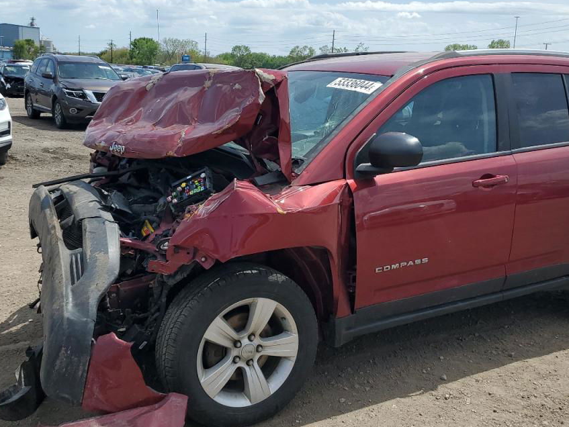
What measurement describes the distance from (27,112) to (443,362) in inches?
680

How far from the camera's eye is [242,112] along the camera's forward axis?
353 centimetres

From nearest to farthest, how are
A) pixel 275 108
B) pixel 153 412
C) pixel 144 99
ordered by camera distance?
1. pixel 153 412
2. pixel 275 108
3. pixel 144 99

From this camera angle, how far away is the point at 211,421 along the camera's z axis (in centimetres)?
330

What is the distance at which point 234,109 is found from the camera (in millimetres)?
3591

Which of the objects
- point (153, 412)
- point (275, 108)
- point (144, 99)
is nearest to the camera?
point (153, 412)

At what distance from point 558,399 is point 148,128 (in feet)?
9.50

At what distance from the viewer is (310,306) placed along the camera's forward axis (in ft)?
11.3

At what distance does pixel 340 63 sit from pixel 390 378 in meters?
2.12

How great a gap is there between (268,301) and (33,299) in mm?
2466

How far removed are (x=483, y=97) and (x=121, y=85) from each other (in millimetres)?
2523

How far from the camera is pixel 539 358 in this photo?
4.35 m

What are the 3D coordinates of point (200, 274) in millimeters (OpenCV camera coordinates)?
(-418, 307, 3334)

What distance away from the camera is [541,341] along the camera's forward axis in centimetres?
461

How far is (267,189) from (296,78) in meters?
1.38

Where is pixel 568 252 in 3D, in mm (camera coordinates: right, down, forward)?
(1950, 265, 4505)

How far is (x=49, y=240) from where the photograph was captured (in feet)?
12.0

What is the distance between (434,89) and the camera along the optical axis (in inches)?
155

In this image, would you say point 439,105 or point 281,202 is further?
point 439,105

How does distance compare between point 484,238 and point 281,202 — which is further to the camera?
point 484,238

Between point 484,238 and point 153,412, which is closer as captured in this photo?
point 153,412

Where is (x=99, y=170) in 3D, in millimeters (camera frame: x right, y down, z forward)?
(-1276, -295, 4646)

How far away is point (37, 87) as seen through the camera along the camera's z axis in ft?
57.5
